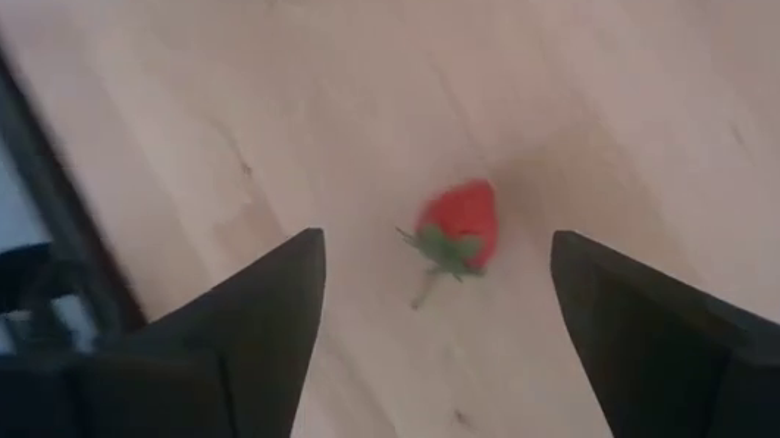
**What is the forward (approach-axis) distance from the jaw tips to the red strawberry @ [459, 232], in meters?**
0.06 meters.

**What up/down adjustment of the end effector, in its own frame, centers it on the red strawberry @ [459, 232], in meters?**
Down 0.03 meters.

